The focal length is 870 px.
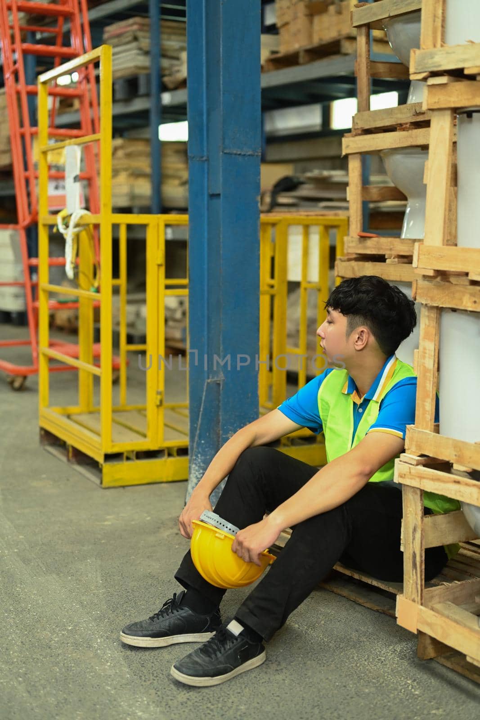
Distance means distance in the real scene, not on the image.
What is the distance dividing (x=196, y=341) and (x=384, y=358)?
152 centimetres

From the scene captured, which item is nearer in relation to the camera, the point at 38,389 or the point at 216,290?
the point at 216,290

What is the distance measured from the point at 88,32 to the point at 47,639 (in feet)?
19.1

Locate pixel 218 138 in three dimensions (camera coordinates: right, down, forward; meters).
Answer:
(-0.10, -1.06, 4.15)

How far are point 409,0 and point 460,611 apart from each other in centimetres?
237

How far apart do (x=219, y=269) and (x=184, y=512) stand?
1.53m

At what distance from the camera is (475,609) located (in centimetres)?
274

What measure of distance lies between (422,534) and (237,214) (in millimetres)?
2080

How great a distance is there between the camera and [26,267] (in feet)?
24.8

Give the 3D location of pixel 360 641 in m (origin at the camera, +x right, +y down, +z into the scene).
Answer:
(0.41, 0.96, 2.97)

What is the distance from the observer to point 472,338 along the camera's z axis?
8.36 ft

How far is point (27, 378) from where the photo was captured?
822 cm

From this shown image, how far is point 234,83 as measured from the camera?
4105 mm

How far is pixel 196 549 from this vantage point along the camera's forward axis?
2834 millimetres

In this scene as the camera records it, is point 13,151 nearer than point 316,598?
No

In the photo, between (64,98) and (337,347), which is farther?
(64,98)

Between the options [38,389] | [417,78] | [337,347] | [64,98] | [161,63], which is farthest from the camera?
[64,98]

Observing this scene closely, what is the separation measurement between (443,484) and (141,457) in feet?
8.86

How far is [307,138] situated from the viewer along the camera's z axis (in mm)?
9766

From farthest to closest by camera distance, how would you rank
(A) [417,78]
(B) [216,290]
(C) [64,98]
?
(C) [64,98], (B) [216,290], (A) [417,78]

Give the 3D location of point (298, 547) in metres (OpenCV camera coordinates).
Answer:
(0.18, 0.58, 2.70)

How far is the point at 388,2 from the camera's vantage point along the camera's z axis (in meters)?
3.62

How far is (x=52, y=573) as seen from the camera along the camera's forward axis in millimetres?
3584
